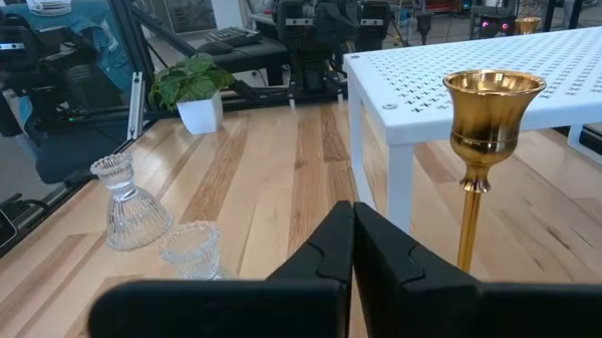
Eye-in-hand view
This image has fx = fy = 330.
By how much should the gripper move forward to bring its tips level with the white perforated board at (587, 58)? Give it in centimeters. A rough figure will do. Estimated 19 cm.
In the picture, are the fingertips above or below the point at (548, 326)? In the picture, the fingertips are above the point at (548, 326).
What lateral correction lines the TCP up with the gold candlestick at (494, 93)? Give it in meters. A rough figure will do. That's 0.05 m to the right.
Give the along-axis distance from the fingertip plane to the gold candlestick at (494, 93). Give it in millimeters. Still 18 mm.
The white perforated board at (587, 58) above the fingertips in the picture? Yes.
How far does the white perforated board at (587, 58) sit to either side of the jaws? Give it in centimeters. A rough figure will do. Should be 21 cm to the right.
